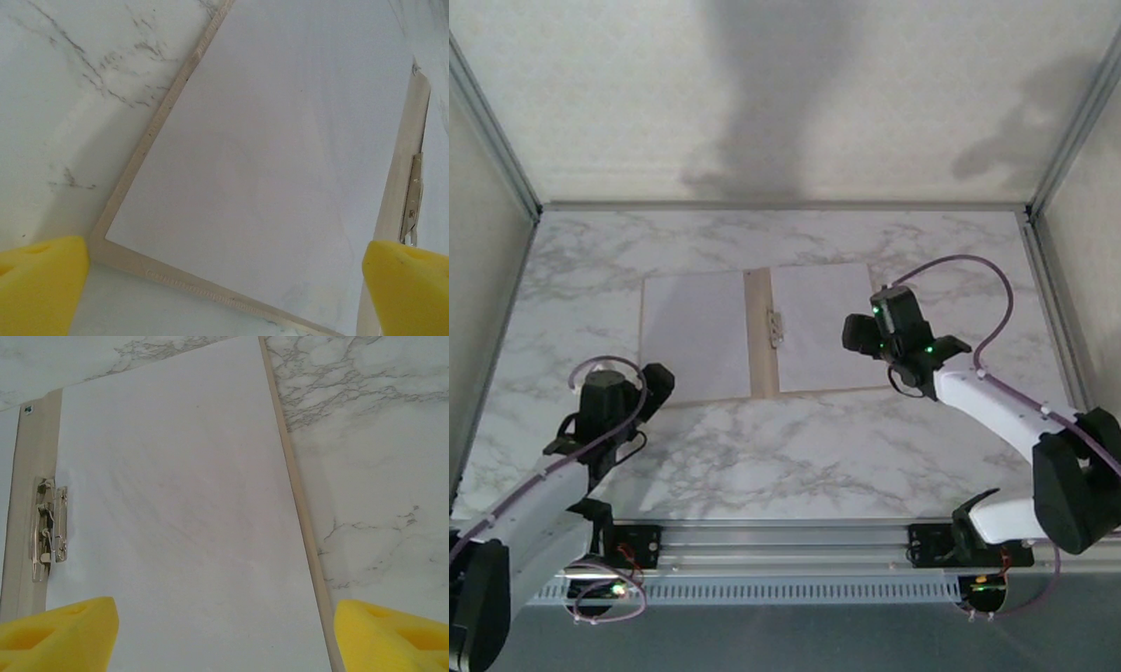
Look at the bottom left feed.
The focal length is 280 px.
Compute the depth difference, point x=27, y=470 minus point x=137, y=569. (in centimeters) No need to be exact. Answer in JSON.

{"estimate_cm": 6}

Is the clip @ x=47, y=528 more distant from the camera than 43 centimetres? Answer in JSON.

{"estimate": false}

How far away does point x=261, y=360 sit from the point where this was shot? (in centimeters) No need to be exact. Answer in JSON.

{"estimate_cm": 25}

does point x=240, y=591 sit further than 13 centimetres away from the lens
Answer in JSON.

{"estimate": true}

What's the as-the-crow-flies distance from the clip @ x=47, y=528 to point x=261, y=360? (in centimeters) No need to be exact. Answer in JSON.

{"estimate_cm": 25}

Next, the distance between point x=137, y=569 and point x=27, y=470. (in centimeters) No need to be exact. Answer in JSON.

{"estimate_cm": 17}

